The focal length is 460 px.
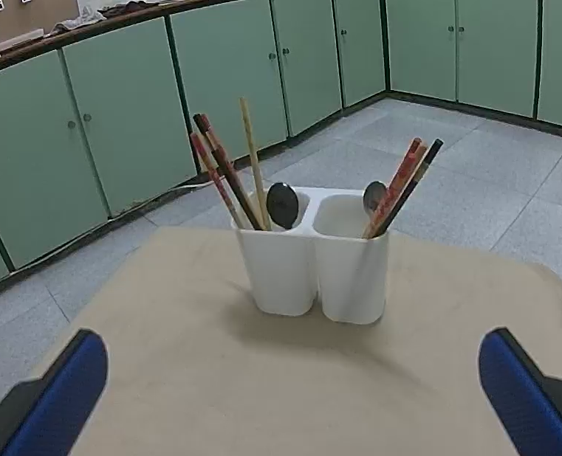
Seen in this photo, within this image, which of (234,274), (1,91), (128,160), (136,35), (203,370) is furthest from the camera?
(128,160)

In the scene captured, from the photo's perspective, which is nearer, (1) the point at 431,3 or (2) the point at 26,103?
(2) the point at 26,103

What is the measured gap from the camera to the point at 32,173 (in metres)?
1.409

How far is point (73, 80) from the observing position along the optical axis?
1397mm

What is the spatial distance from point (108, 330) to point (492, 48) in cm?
223.1

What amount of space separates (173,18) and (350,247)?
150.3 cm

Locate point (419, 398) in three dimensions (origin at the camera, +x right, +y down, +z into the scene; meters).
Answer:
(0.126, 0.157, 0.381)

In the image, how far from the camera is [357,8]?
87.65 inches

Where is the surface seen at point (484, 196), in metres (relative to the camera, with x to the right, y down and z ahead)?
(0.769, -0.115, 1.592)

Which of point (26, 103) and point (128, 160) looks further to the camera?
point (128, 160)

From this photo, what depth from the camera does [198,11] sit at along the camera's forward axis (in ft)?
5.305

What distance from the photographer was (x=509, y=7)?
1813 millimetres

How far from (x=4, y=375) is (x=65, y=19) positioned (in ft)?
4.230

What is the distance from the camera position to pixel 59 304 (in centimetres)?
137.3

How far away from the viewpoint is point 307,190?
1.540 ft

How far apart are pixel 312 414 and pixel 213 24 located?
1655mm

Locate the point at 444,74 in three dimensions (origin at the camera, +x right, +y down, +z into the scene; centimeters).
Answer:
(91.0, -85.2, 230.7)

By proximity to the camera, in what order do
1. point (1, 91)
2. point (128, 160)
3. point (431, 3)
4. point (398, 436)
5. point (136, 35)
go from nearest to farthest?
point (398, 436)
point (1, 91)
point (136, 35)
point (128, 160)
point (431, 3)

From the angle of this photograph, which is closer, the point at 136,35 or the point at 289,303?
the point at 289,303

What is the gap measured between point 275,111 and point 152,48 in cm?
68.6

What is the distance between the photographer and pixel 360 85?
8.003ft

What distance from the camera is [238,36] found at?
1.776 metres

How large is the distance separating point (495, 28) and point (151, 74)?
1.667 m
